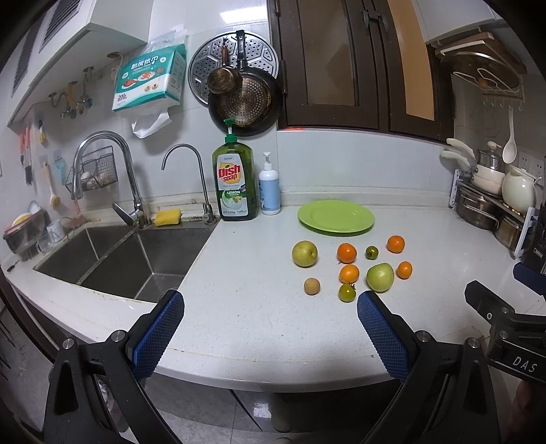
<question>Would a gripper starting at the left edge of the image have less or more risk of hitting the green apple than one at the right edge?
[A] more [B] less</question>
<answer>B</answer>
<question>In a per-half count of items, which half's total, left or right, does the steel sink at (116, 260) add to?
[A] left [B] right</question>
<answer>A</answer>
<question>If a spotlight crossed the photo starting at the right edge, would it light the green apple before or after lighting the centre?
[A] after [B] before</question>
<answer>B</answer>
